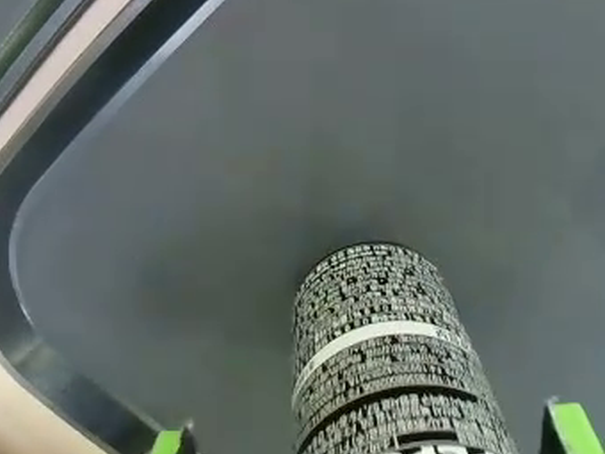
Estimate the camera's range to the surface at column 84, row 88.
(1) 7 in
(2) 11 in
(1)
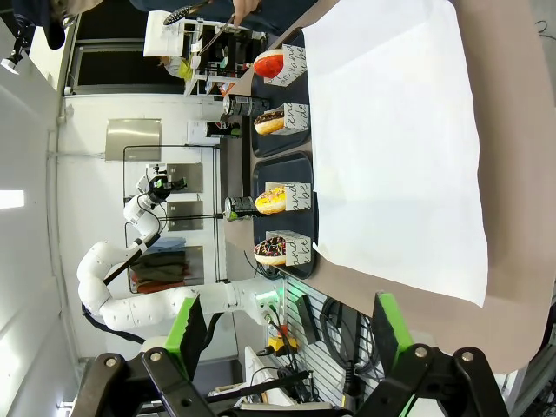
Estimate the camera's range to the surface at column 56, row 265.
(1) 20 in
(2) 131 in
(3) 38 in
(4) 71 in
(2)
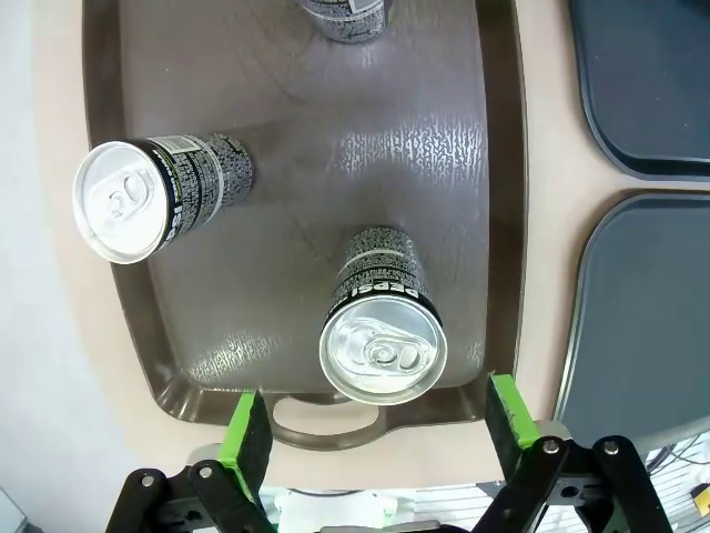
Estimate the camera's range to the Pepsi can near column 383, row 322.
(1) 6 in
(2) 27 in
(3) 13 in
(1)
